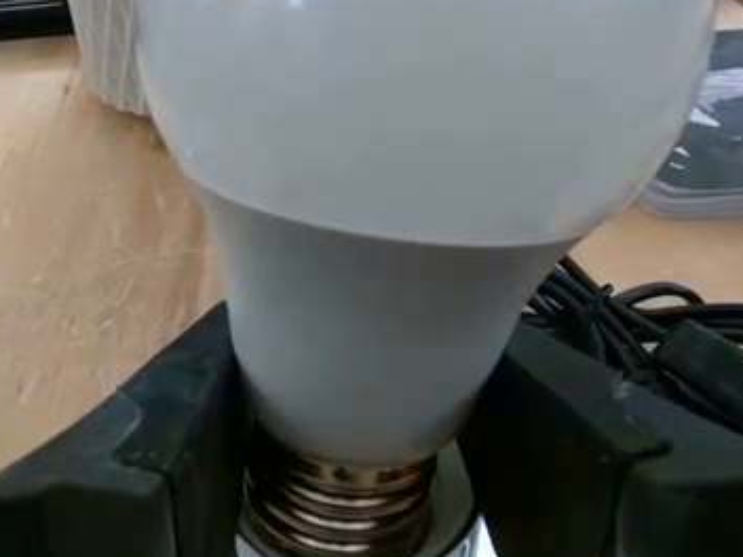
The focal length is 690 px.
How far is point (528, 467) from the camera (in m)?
0.08
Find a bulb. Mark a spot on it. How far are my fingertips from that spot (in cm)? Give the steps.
Where the fingertips would meet: at (352, 335), depth ≈ 10.9 cm
Bulb: at (427, 3), depth ≈ 5.1 cm
Ahead = object depth - fingertip depth = 5.1 - 10.9 = -5.8 cm
Right of the fingertips ≈ 0.0 cm
Down from the fingertips ≈ -3.5 cm
Distance = √(ahead² + right² + down²) = √((-5.8)² + 0.0² + (-3.5)²) = 6.8 cm
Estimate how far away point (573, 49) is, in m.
0.05
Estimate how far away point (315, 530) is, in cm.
8.8
